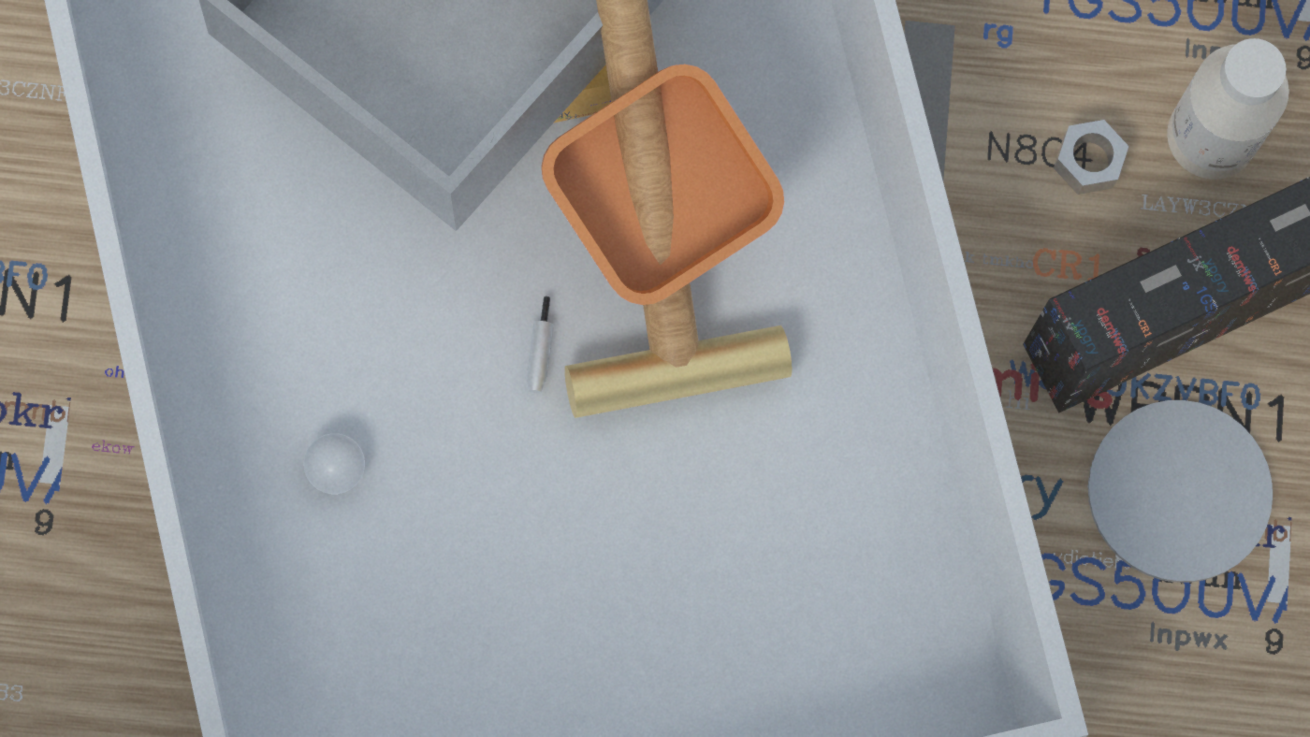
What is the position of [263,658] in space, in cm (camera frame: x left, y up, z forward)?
(19.2, -14.3, 204.2)

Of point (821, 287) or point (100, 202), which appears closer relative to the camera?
point (100, 202)

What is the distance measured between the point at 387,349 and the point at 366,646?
0.15 meters

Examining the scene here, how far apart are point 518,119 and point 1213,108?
343 millimetres

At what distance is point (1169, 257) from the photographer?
6.632 ft

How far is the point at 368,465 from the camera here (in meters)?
2.07

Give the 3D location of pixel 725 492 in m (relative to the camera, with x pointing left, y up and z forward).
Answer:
(-0.035, -0.062, 2.074)

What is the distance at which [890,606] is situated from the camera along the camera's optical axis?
6.774ft

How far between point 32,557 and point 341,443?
0.535 ft

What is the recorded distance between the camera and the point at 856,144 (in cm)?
212.0

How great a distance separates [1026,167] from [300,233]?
0.37 m

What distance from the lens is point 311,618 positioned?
2048mm

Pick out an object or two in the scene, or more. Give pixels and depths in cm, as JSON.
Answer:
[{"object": "tray", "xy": [704, 187], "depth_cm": 204.4}, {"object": "hammer", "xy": [652, 202], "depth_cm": 203.9}]

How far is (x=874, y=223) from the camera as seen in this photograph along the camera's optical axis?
2.11 meters

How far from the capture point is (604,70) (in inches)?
81.94

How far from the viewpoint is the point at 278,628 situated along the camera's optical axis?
2.05 meters
